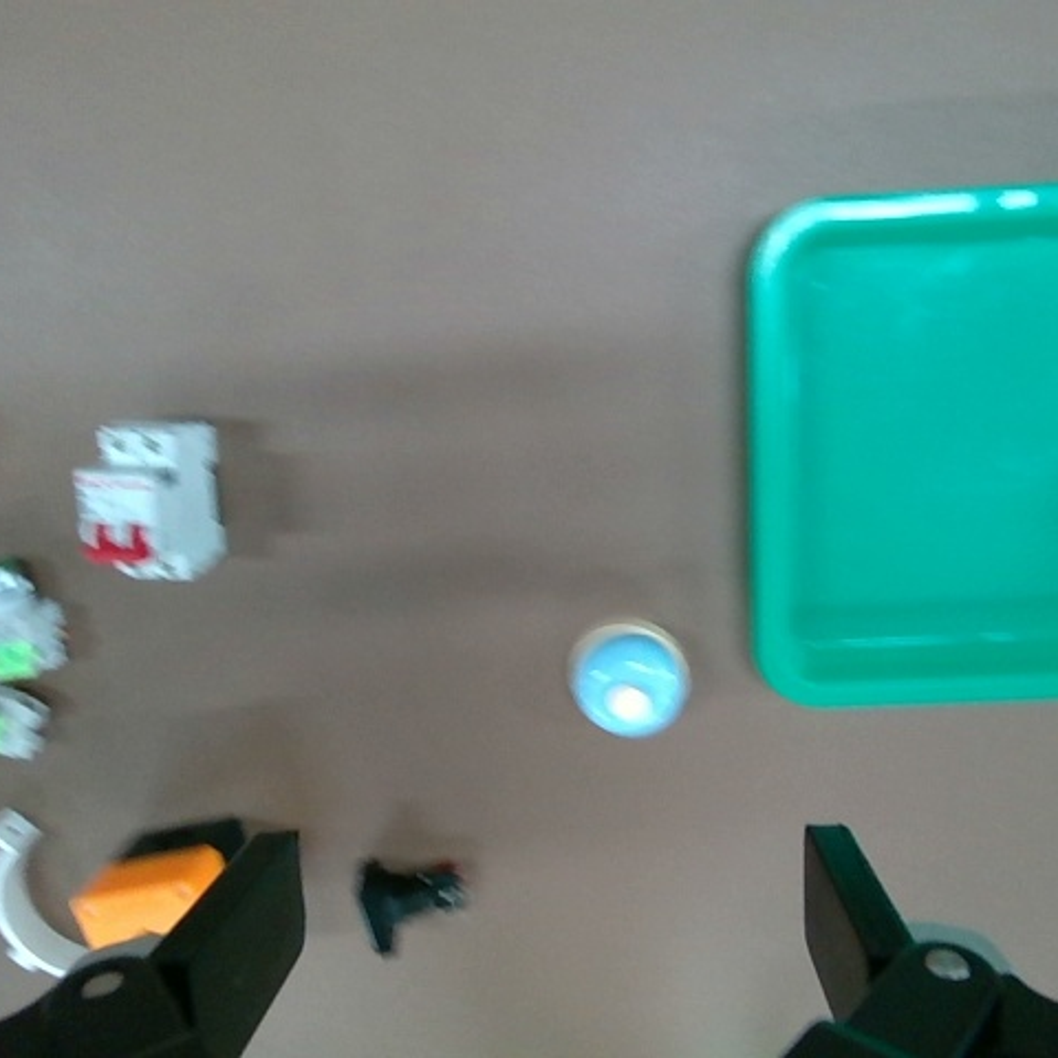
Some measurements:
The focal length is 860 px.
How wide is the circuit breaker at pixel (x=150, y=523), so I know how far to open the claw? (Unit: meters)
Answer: The circuit breaker at pixel (x=150, y=523): about 0.068 meters.
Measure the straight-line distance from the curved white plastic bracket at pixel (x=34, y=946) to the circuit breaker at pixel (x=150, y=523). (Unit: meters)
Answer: It's about 0.341 meters.
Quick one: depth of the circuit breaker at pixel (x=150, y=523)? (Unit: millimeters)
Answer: The camera is 415 millimeters from the circuit breaker at pixel (x=150, y=523).
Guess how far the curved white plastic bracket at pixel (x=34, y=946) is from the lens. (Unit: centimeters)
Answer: About 55.1 centimeters from the camera.
